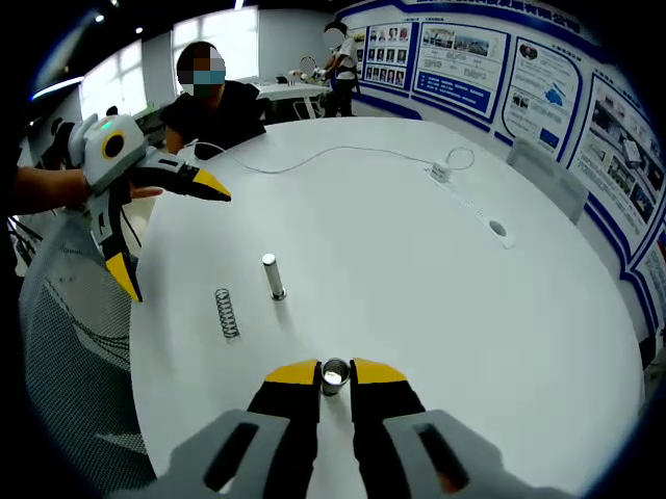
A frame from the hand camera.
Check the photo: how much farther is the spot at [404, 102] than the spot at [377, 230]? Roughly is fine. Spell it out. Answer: two hundred two centimetres
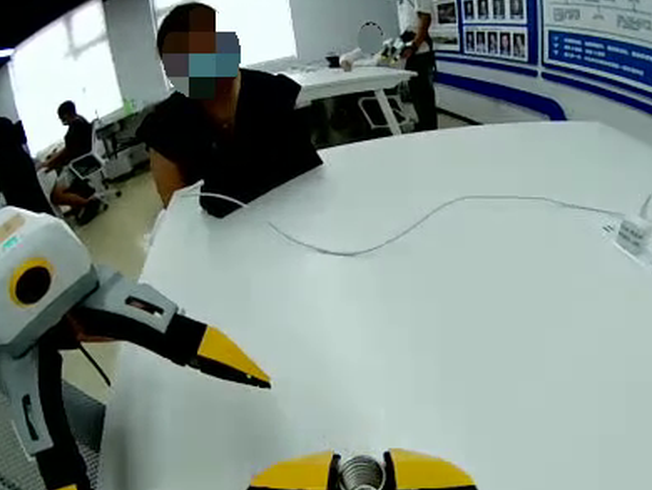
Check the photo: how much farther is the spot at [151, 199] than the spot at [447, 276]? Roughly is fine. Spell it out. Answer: two hundred ninety centimetres
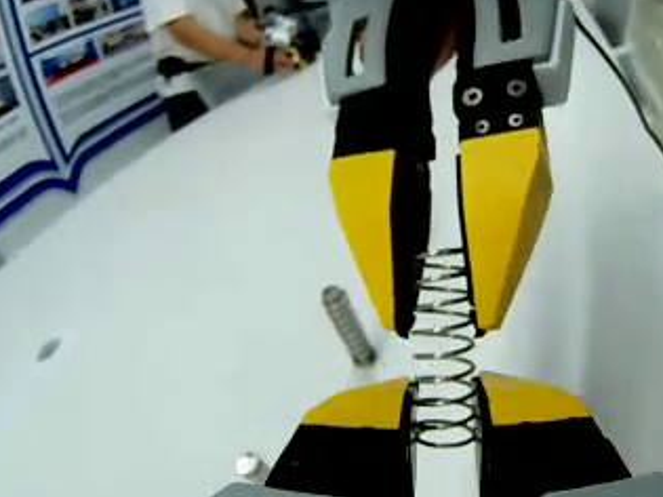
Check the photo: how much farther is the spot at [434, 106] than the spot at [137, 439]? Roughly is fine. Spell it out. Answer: thirty-four centimetres
